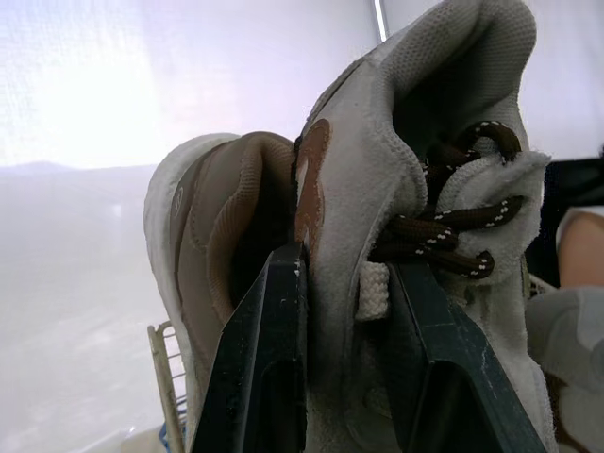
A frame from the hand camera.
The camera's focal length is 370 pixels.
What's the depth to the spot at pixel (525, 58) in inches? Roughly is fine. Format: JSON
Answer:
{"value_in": 3}
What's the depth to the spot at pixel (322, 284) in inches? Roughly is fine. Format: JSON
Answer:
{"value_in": 3}
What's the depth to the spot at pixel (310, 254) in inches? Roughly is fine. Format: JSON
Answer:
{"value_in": 3}
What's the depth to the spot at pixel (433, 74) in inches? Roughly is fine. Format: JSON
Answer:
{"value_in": 4}
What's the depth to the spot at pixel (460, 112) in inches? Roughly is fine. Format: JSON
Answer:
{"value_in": 4}
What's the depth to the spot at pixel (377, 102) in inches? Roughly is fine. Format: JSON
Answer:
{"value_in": 3}
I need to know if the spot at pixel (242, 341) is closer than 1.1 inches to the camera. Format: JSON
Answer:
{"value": false}
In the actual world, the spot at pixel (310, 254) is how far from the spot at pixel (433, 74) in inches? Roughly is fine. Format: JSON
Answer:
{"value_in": 2}
